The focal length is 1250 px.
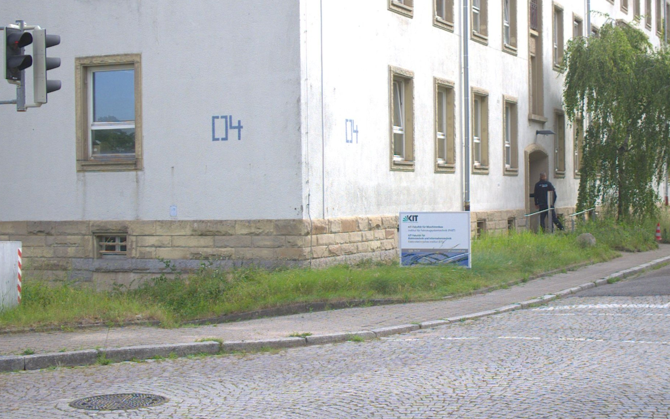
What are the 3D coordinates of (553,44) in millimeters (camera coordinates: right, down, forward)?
(6852, -5125, 39179)

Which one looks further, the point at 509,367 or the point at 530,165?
the point at 530,165

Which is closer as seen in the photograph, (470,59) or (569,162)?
(470,59)

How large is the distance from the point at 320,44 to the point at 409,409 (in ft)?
48.6

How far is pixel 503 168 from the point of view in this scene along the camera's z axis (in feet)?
112

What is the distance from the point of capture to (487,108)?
33758 millimetres

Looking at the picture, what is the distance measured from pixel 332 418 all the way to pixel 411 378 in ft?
6.65

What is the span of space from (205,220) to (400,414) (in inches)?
601

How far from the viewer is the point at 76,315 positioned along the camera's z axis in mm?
14976

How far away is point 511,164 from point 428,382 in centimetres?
2483

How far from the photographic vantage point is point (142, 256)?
24.5 m

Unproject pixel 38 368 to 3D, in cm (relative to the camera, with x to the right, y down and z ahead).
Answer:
(-297, 158, 1255)

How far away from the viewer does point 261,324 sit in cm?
1639

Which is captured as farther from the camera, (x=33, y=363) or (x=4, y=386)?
(x=33, y=363)

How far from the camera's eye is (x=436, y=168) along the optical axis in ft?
95.7

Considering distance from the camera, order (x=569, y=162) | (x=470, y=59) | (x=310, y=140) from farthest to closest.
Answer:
1. (x=569, y=162)
2. (x=470, y=59)
3. (x=310, y=140)

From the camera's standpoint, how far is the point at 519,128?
1430 inches

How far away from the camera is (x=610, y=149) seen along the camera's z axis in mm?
40061

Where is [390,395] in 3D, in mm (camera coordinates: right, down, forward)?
(439, 1455, 9876)

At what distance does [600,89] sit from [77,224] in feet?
71.8

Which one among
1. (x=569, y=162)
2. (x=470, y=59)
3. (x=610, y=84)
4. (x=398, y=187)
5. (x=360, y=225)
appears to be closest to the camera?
(x=360, y=225)

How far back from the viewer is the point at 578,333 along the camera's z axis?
46.8ft

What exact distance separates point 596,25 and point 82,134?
82.1 feet
